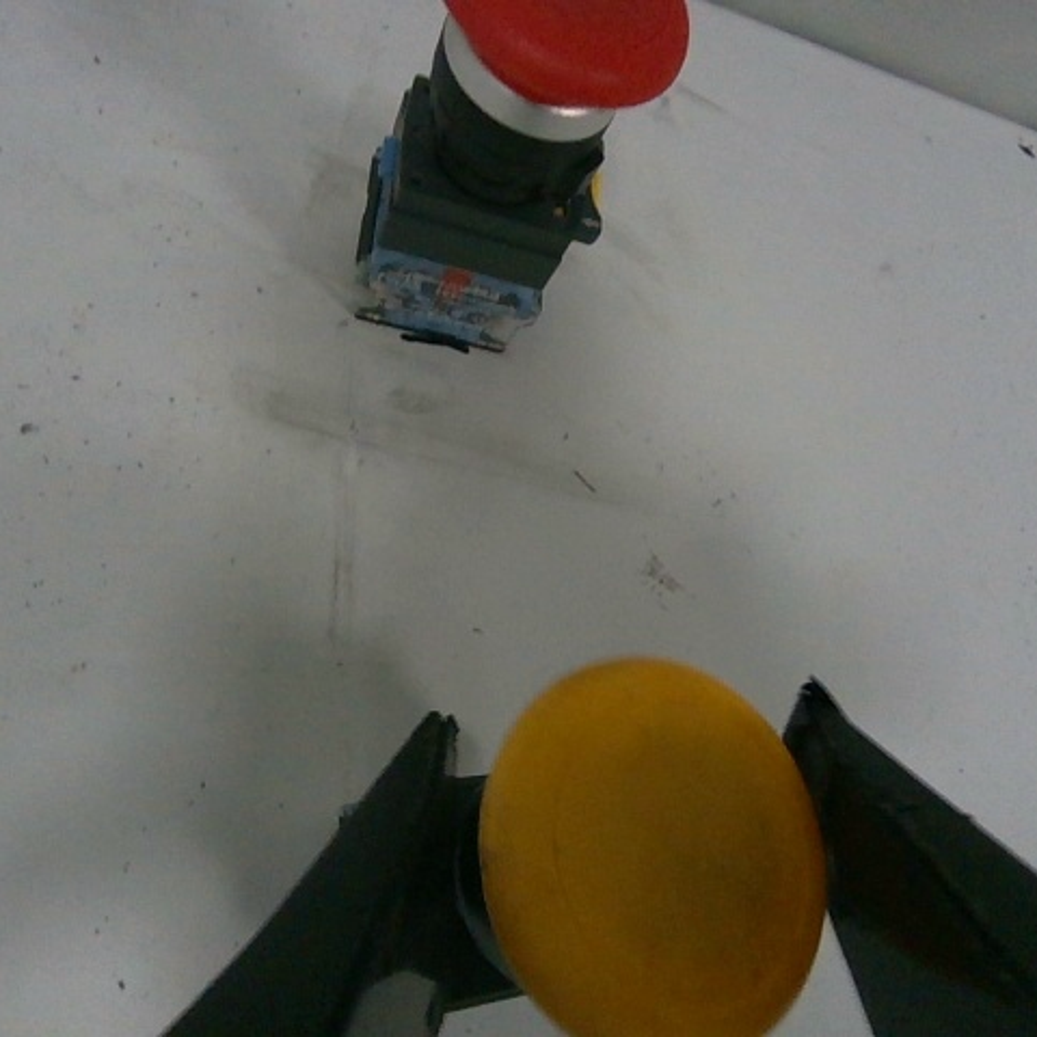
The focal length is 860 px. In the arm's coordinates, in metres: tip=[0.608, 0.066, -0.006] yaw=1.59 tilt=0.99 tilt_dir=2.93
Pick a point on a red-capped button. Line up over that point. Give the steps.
Red-capped button: at (562, 52)
Spot straight below the gripper: (586, 721)
Offset right in the image ≈ -0.009 m
Offset up in the image ≈ 0.084 m
Image right, in the arm's axes = (cos(yaw), sin(yaw)) = (cos(1.59), sin(1.59)) = (-0.019, 1.000)
Image up, in the arm's axes = (-sin(yaw), cos(yaw)) = (-1.000, -0.019)
Move = offset right · image right + offset up · image up = -0.009 · (-0.019, 1.000) + 0.084 · (-1.000, -0.019) = (-0.084, -0.011) m
New position = tip + move = (0.608, 0.066) + (-0.084, -0.011) = (0.524, 0.055) m
Length of the move = √((-0.084)² + (-0.011)²) = 0.085 m
Lined up before the move (within 0.02 m)? 0.085 ≥ 0.02, so no
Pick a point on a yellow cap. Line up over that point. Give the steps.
Yellow cap: at (653, 852)
Spot straight below the gripper: (586, 721)
Offset right in the image ≈ -0.001 m
Offset up in the image ≈ -0.016 m
Image right, in the arm's axes = (cos(yaw), sin(yaw)) = (cos(1.59), sin(1.59)) = (-0.019, 1.000)
Image up, in the arm's axes = (-sin(yaw), cos(yaw)) = (-1.000, -0.019)
Move = offset right · image right + offset up · image up = -0.001 · (-0.019, 1.000) + (-0.016) · (-1.000, -0.019) = (0.016, -0.001) m
New position = tip + move = (0.608, 0.066) + (0.016, -0.001) = (0.624, 0.065) m
Length of the move = √(0.016² + (-0.001)²) = 0.016 m
Lined up before the move (within 0.02 m)? 0.016 < 0.02, so yes
